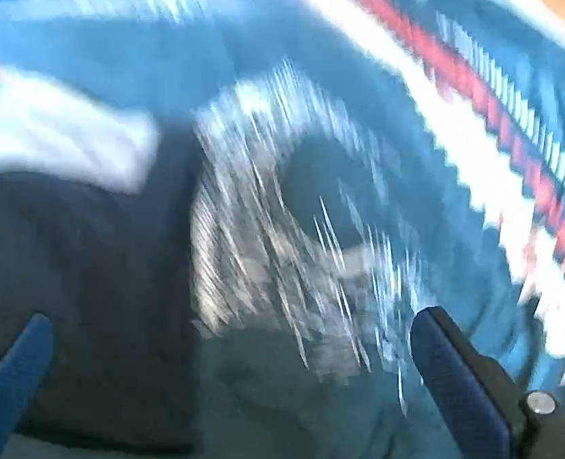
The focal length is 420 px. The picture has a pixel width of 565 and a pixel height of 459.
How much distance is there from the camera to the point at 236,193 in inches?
14.35

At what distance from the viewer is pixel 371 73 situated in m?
0.53

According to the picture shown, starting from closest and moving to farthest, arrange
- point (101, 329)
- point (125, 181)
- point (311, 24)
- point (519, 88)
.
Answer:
point (101, 329) → point (125, 181) → point (519, 88) → point (311, 24)

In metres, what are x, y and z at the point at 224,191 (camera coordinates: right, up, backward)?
(-0.050, 0.034, -0.366)

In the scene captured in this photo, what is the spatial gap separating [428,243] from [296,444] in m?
0.19

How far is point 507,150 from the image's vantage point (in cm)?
43.7

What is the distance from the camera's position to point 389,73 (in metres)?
0.54

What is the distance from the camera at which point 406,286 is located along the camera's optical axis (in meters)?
0.31

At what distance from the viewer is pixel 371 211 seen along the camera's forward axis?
14.20 inches

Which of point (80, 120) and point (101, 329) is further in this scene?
point (80, 120)

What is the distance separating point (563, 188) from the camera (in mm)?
393

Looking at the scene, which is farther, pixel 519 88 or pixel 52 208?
pixel 519 88

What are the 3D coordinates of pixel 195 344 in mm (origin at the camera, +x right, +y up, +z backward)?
(-57, -79, -274)

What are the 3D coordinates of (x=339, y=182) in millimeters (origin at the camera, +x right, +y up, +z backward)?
(52, 42, -380)

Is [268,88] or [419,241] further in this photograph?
[268,88]

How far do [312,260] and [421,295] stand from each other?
8.9cm

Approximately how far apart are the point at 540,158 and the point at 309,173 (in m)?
0.28

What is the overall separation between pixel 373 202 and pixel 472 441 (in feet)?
0.99

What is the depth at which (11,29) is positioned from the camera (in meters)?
0.58

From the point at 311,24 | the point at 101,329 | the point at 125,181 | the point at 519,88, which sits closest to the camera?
the point at 101,329

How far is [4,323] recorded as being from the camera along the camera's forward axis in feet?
0.73

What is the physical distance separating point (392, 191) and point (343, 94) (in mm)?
166

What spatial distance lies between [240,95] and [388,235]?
0.24m
